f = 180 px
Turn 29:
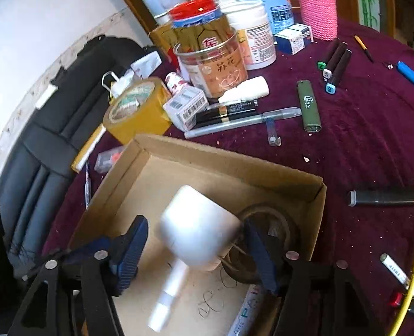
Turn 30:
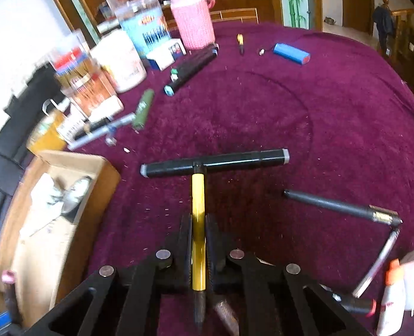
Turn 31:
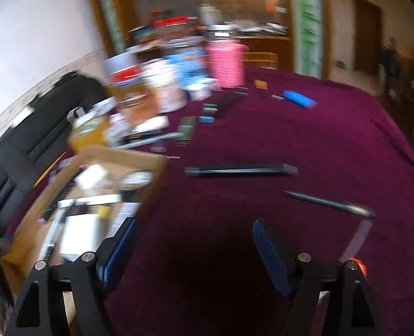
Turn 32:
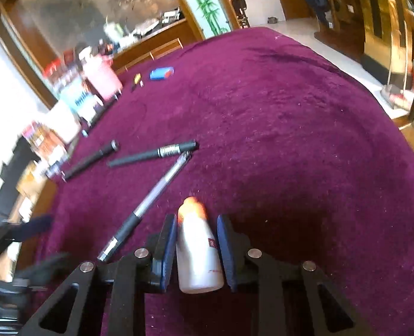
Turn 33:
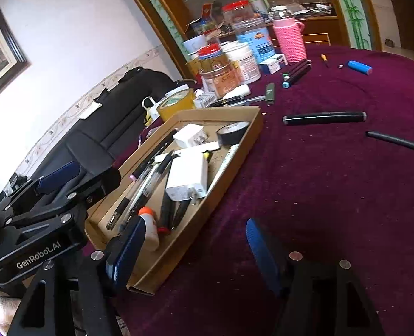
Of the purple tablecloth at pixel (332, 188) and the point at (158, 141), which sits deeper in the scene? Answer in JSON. {"answer": "point at (158, 141)"}
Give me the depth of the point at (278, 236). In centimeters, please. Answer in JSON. {"answer_cm": 16.6}
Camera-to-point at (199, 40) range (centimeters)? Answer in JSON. {"answer_cm": 44.3}
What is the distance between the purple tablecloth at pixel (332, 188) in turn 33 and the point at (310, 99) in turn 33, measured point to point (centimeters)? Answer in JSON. {"answer_cm": 20.9}
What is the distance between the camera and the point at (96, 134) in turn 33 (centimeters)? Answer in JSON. {"answer_cm": 105.6}
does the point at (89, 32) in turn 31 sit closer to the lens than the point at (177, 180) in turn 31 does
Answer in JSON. {"answer": false}
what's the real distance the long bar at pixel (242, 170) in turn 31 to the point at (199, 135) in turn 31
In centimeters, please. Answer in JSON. {"answer_cm": 12.4}
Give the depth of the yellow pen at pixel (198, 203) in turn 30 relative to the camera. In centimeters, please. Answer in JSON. {"answer_cm": 12.2}
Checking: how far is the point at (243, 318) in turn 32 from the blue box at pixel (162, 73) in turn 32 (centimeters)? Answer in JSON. {"answer_cm": 46.8}
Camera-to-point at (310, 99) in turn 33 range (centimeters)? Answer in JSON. {"answer_cm": 29.7}
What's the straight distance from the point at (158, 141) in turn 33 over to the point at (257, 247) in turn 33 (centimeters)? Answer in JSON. {"answer_cm": 32.6}
